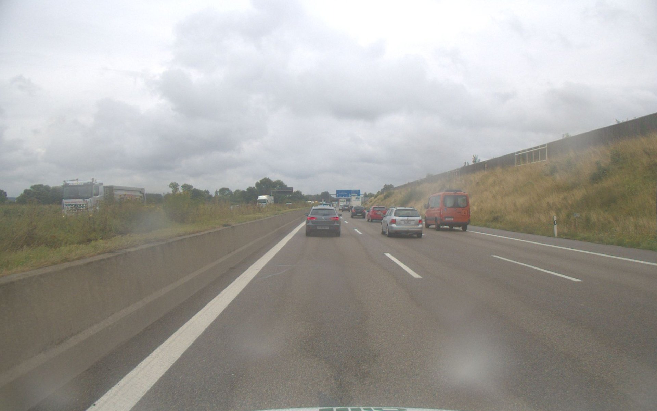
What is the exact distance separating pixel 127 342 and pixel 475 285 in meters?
6.96

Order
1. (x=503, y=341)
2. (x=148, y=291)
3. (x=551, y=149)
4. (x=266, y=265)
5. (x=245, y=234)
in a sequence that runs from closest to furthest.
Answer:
1. (x=503, y=341)
2. (x=148, y=291)
3. (x=266, y=265)
4. (x=245, y=234)
5. (x=551, y=149)

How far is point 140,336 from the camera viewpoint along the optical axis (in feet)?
20.9

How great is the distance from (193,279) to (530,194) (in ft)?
156

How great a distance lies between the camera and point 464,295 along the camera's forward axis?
31.8 feet

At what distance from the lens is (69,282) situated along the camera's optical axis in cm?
498

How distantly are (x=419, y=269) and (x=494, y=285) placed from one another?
2964mm

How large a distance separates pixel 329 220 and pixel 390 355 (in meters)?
19.5

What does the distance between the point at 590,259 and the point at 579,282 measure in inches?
246

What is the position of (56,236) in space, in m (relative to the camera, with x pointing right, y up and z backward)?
(-4.23, -0.50, -8.42)

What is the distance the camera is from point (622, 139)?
155ft

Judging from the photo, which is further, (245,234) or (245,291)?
(245,234)

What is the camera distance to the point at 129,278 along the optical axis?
646 centimetres

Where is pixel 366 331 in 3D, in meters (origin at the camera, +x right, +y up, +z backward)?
(0.40, -1.50, -6.70)

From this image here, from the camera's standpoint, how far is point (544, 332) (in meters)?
6.95

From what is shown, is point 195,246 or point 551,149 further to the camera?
point 551,149

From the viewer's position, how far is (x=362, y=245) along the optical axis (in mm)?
21224

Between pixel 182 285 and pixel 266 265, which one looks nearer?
pixel 182 285

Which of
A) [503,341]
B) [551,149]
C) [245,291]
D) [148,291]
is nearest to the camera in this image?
[503,341]

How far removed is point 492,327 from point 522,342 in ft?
2.51

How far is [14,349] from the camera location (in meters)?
4.00

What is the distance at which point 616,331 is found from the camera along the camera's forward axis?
699cm

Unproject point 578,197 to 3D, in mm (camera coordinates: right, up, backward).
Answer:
(17814, 352, -40173)
